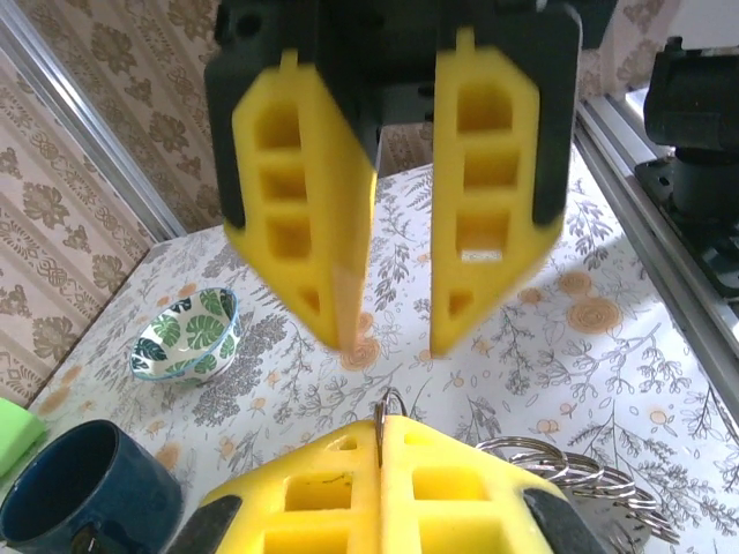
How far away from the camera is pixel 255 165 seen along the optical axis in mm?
97

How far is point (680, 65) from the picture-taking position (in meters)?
0.31

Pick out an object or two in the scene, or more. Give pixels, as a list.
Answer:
- thin silvery wire keyring [380,417]
- dark blue mug [81,502]

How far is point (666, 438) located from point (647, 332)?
0.09 m

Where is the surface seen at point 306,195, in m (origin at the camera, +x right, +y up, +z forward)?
(-0.015, 0.019, 0.104)

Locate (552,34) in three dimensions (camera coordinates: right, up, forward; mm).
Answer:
(32, 44, 81)

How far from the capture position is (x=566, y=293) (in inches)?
15.19

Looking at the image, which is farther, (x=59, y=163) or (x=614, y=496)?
(x=59, y=163)

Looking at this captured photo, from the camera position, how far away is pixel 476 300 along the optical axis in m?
0.09

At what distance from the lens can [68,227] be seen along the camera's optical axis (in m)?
0.68

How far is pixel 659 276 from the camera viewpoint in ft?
1.20

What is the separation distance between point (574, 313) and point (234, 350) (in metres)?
0.33

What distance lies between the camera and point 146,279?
71.2 cm

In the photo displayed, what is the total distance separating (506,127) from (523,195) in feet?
0.05

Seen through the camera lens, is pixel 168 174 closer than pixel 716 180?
No

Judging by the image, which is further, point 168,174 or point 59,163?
point 168,174

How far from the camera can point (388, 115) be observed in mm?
142

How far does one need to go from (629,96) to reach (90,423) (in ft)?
2.33
